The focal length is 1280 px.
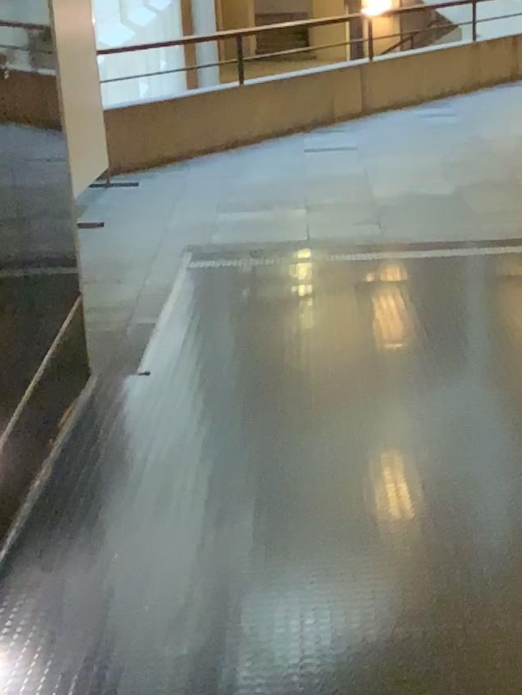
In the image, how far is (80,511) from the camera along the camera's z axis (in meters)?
3.76

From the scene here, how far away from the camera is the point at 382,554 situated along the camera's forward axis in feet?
11.0

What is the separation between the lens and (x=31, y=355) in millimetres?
4269

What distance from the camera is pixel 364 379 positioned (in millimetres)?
4706

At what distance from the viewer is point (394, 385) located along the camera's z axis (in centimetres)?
464

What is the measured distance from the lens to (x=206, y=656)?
290cm

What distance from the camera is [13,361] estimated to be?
4.20 meters

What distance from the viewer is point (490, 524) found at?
3.49m

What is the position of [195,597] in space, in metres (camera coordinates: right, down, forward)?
(-0.16, 0.61, 3.20)

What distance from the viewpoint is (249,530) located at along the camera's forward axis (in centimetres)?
356
